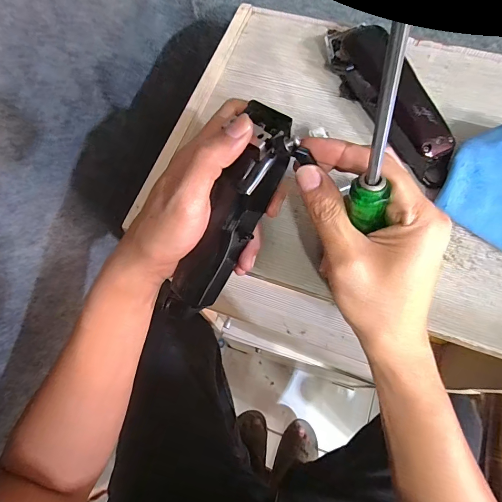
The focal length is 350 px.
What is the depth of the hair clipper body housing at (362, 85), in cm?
31.3
